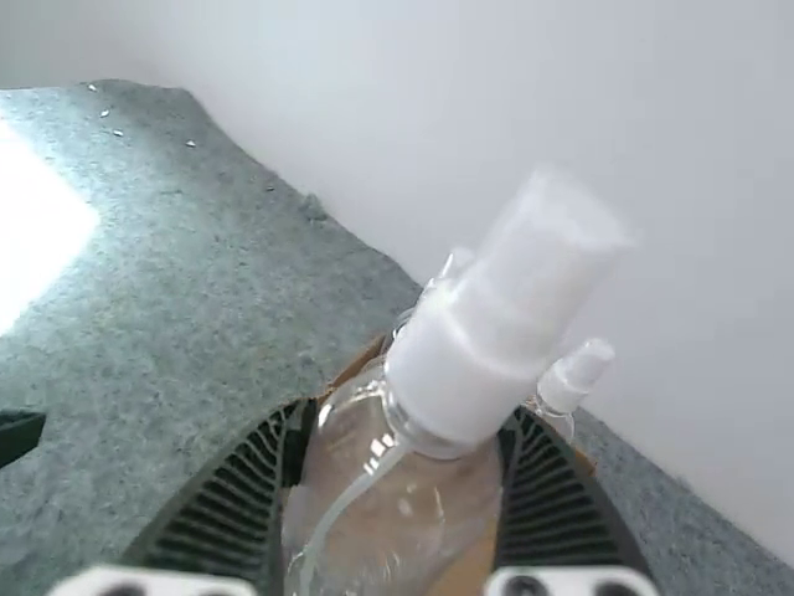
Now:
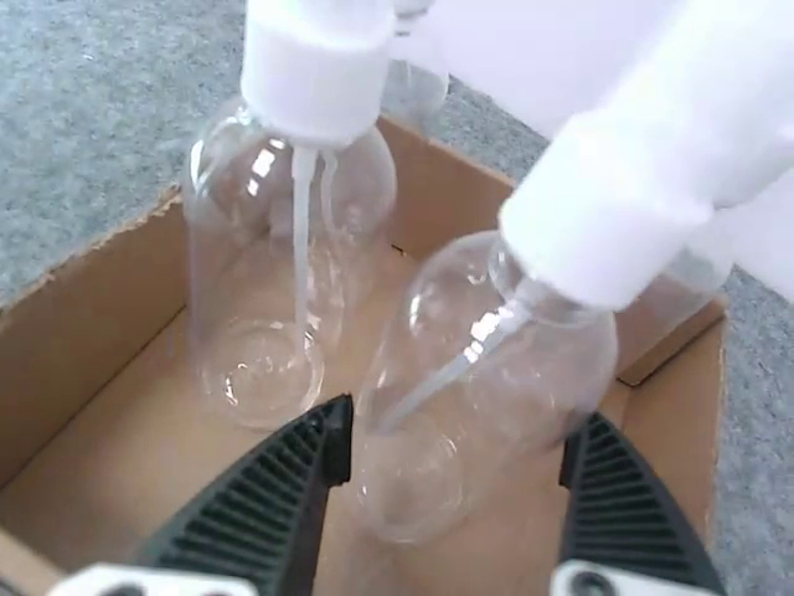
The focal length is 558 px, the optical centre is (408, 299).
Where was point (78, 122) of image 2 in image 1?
[255, 338]
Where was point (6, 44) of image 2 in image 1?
[218, 290]
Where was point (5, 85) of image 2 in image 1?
[217, 314]
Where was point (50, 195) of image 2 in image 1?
[243, 378]
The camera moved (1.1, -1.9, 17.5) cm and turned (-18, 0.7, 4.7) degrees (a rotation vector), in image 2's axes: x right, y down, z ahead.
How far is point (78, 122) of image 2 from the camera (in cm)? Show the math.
Match in image 1: (255, 338)
Lens distortion: small
With the camera's turn undone = (255, 338) rotated by (18, -0.7, -4.7) degrees = (240, 173)
Shift in x = 240 - 78 = 162 px
Pixels from centre = 240 - 408 = -168 px
Depth = (focal length × move right - pixels from centre × move ahead) / shift = (558 × 1.1 - (-168) × 17.5) / 162 = (613.8 - (-2940)) / 162 = 3553.8 / 162 = 21.9 cm
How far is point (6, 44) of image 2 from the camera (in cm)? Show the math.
Match in image 1: (218, 290)
Lens distortion: small
With the camera's turn undone = (218, 290) rotated by (18, -0.7, -4.7) degrees = (193, 125)
Shift in x = 193 - 6 = 187 px
Pixels from centre = 193 - 408 = -215 px
Depth = (focal length × move right - pixels from centre × move ahead) / shift = (558 × 1.1 - (-215) × 17.5) / 187 = (613.8 - (-3762.5)) / 187 = 4376.3 / 187 = 23.4 cm
